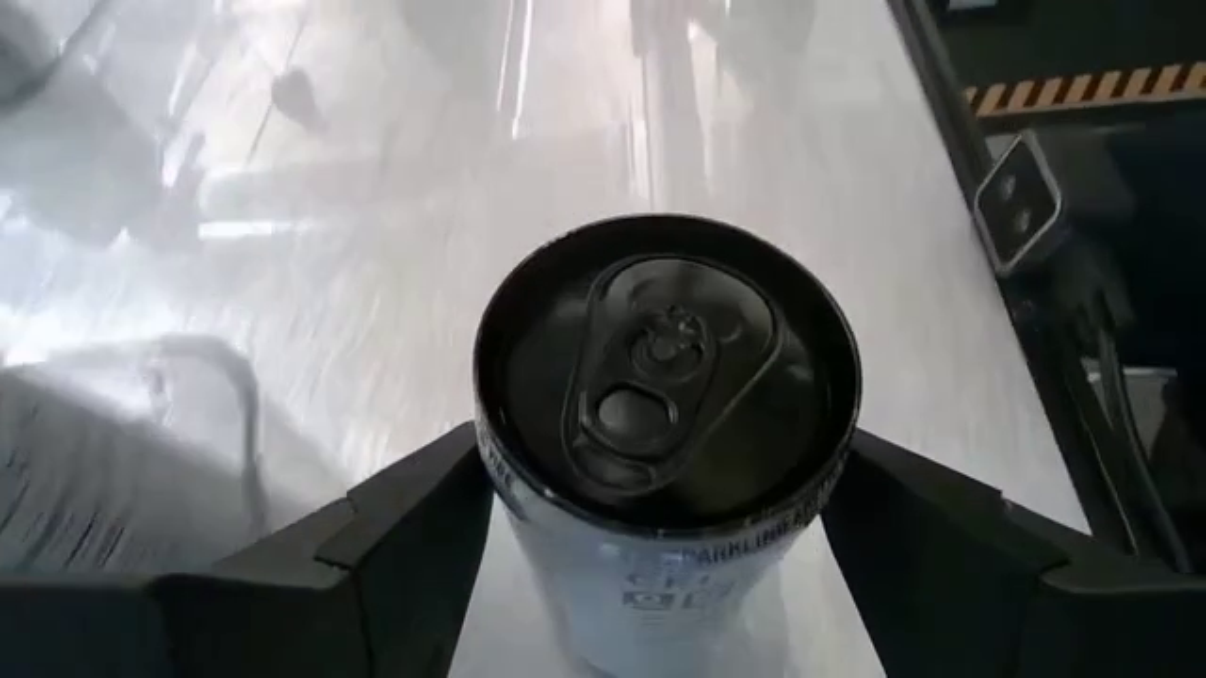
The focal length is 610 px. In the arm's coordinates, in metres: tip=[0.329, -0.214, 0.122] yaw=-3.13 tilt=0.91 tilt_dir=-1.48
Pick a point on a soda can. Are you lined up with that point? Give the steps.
Soda can: at (664, 403)
Spot straight below the gripper: (663, 450)
Offset right in the picture ≈ 0.001 m
Offset up in the picture ≈ -0.006 m, after correcting for the viewing angle (in raw pixels, the point is above the landing spot)
Picture right, in the arm's axes = (cos(yaw), sin(yaw)) = (cos(-3.13), sin(-3.13)) = (-1.000, -0.012)
Picture up, in the arm's axes = (-sin(yaw), cos(yaw)) = (0.012, -1.000)
Move = offset right · picture right + offset up · picture up = 0.001 · (-1.000, -0.012) + (-0.006) · (0.012, -1.000) = (-0.001, 0.006) m
Goal = tip + move = (0.329, -0.214) + (-0.001, 0.006) = (0.328, -0.208) m
Length of the move = √((-0.001)² + 0.006²) = 0.006 m
Lined up (within 0.02 m)? 0.006 < 0.02, so yes
